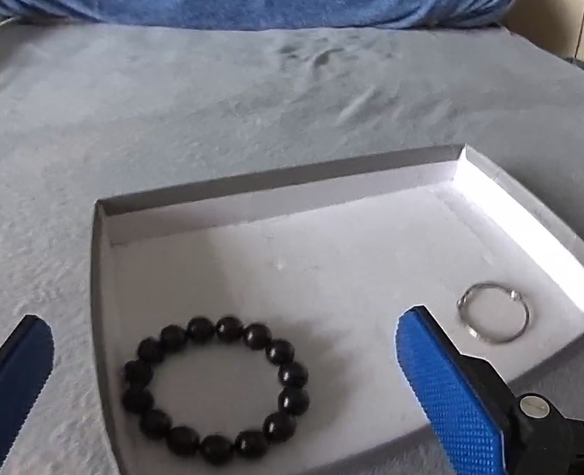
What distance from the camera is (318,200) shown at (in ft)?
1.045

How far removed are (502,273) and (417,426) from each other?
0.137m

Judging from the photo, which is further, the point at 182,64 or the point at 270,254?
the point at 182,64

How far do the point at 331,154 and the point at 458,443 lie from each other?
1.131 feet

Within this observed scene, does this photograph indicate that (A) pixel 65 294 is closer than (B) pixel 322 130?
Yes

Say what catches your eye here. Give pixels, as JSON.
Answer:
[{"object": "black bead bracelet", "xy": [216, 389]}, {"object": "white tray", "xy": [111, 295]}]

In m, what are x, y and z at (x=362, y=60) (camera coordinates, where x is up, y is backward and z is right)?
(0.271, -0.646, 0.116)

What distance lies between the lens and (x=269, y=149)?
1.314 ft

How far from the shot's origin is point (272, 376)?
21.3cm

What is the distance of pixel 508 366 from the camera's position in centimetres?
22.4

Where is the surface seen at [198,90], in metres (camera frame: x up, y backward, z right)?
(0.173, -0.494, -0.108)

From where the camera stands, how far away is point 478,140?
0.455 metres

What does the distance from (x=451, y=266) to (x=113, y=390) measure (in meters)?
0.219

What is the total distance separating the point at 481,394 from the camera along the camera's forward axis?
7.9 centimetres

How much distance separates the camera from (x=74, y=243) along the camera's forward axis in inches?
10.78

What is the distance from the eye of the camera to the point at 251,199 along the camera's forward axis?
0.973ft

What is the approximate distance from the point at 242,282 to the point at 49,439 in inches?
5.57

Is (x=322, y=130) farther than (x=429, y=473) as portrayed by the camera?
Yes
